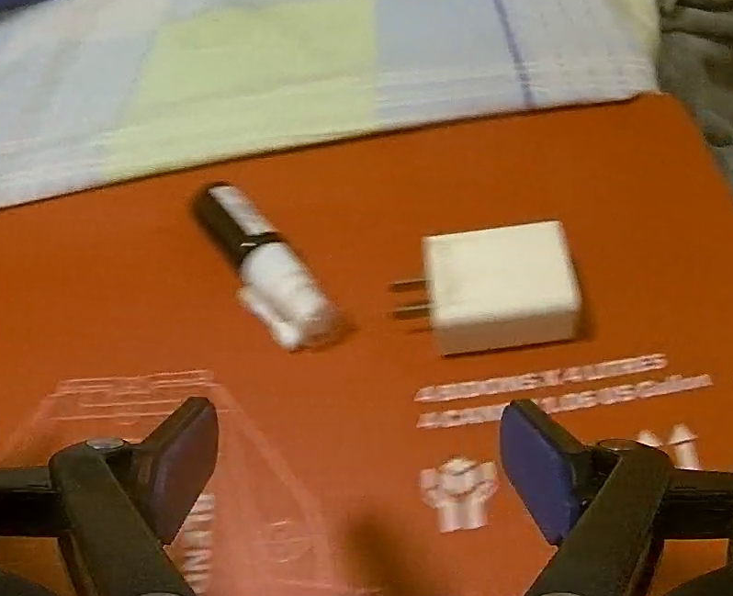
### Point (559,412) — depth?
235 mm

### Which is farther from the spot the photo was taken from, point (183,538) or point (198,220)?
point (198,220)

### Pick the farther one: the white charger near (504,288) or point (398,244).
point (398,244)

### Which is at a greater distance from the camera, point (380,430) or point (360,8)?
point (360,8)

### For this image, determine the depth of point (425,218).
297 mm

